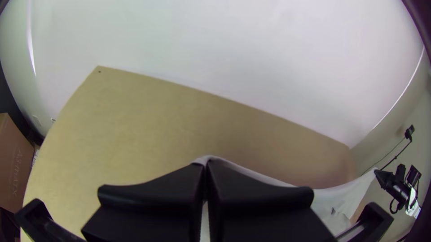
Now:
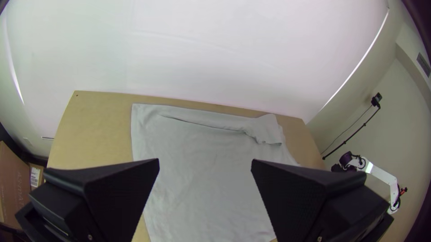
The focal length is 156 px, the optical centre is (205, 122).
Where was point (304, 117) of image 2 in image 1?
[348, 142]
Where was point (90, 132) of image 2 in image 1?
[106, 126]
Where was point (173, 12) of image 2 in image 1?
out of view
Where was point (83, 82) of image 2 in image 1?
[111, 55]
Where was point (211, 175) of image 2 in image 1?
hidden
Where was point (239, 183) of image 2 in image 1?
hidden
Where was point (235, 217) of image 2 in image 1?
out of view
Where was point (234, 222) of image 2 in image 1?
out of view
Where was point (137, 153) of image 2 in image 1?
hidden
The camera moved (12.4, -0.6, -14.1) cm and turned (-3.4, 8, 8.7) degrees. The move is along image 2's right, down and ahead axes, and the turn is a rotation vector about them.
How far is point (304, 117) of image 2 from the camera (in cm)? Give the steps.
Same point in image 1: (348, 142)
Lens distortion: too large to triangulate
Depth by eye ≈ 94.1 cm
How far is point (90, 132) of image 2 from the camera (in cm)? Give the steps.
Same point in image 1: (106, 126)
Lens distortion: too large to triangulate
Depth by eye ≈ 36.5 cm
